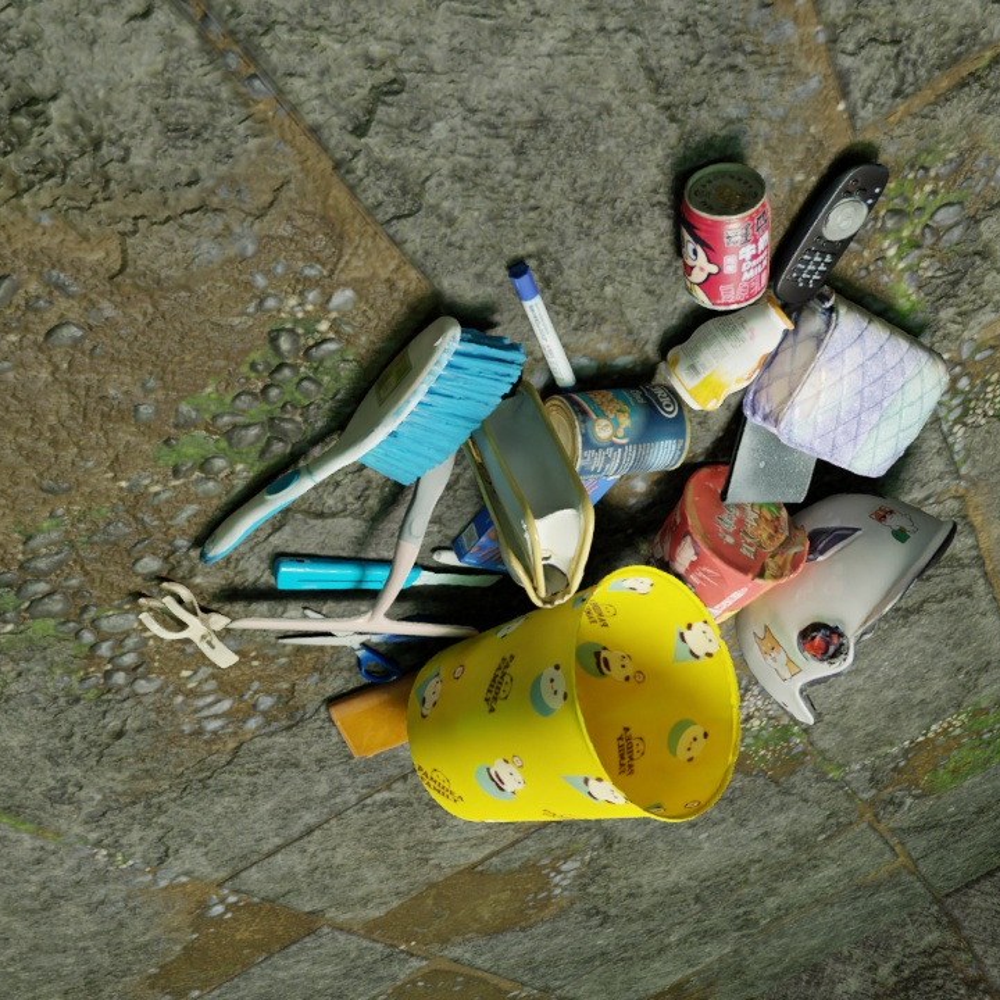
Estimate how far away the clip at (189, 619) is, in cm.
110.3
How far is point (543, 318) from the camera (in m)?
0.998
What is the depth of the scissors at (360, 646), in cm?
124.9
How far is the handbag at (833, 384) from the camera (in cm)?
114.8
